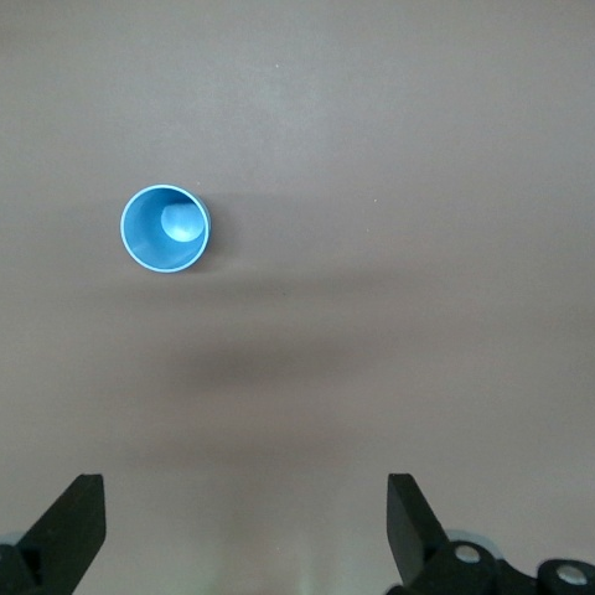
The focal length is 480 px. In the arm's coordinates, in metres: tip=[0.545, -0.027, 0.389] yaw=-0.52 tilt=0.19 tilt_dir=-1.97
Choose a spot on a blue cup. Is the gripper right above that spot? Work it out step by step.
Blue cup: pixel (165, 223)
Where the gripper would land: (259, 261)
Error right in the image ≈ -0.103 m
Error up in the image ≈ 0.047 m
Image right, in the arm's axes = (cos(yaw), sin(yaw)) = (cos(-0.52), sin(-0.52)) = (0.868, -0.497)
Image up, in the arm's axes = (-sin(yaw), cos(yaw)) = (0.497, 0.868)
Move = error right · image right + error up · image up = -0.103 · (0.868, -0.497) + 0.047 · (0.497, 0.868) = (-0.066, 0.092) m
New position = tip + move = (0.545, -0.027) + (-0.066, 0.092) = (0.479, 0.065) m
Distance to move = √((-0.066)² + 0.092²) = 0.113 m
Lined up (within 0.02 m)? 0.113 ≥ 0.02, so no
